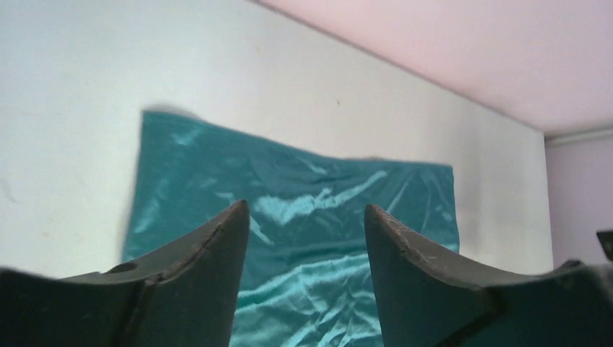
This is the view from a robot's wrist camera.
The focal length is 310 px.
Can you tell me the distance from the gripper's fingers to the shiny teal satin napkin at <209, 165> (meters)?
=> Approx. 0.179 metres
